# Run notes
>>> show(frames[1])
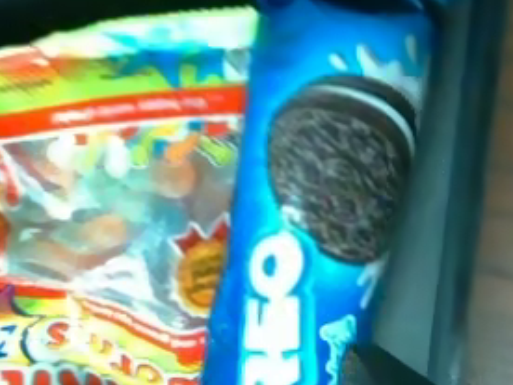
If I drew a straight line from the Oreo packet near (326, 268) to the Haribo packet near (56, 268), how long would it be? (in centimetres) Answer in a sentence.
A string stretched from the Oreo packet near (326, 268) to the Haribo packet near (56, 268) would measure 9.4 cm.

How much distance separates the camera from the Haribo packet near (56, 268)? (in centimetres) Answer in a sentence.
The Haribo packet near (56, 268) is at a depth of 19.4 cm.

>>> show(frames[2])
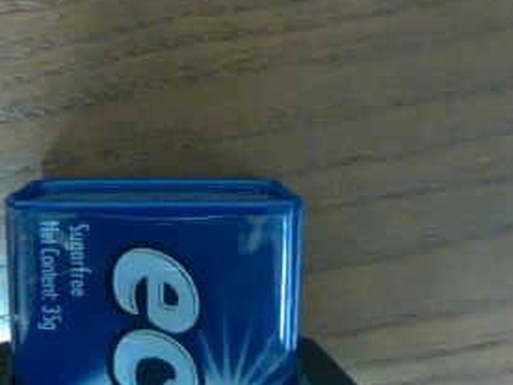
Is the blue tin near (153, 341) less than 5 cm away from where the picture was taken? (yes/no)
no

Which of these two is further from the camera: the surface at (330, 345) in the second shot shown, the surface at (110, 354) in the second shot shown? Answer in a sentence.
When the surface at (330, 345) in the second shot shown and the surface at (110, 354) in the second shot shown are compared by camera distance, the farther is the surface at (330, 345) in the second shot shown.

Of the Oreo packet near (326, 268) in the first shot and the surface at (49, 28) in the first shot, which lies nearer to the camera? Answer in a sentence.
From the camera's viewpoint, the closer of the Oreo packet near (326, 268) in the first shot and the surface at (49, 28) in the first shot is the Oreo packet near (326, 268) in the first shot.

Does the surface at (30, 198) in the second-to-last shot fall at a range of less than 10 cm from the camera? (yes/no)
no

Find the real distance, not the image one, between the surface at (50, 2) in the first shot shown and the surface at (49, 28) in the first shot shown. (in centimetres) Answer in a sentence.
The surface at (50, 2) in the first shot shown and the surface at (49, 28) in the first shot shown are 0.9 cm apart.

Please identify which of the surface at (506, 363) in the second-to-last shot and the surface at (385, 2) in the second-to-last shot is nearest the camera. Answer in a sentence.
Depth-wise, of the surface at (506, 363) in the second-to-last shot and the surface at (385, 2) in the second-to-last shot, the nearer is the surface at (385, 2) in the second-to-last shot.

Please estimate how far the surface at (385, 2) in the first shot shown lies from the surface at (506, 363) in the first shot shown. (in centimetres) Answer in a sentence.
Measured point to point, the surface at (385, 2) in the first shot shown and the surface at (506, 363) in the first shot shown are 11.6 cm apart.

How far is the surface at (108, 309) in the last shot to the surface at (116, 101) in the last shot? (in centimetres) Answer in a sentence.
The 3D distance between the surface at (108, 309) in the last shot and the surface at (116, 101) in the last shot comes to 3.4 cm.

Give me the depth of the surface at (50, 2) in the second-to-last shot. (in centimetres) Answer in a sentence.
The camera is separated from the surface at (50, 2) in the second-to-last shot by 19.5 cm.

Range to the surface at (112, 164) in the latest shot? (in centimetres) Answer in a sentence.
Seen from the camera, the surface at (112, 164) in the latest shot lies at a depth of 9.4 cm.

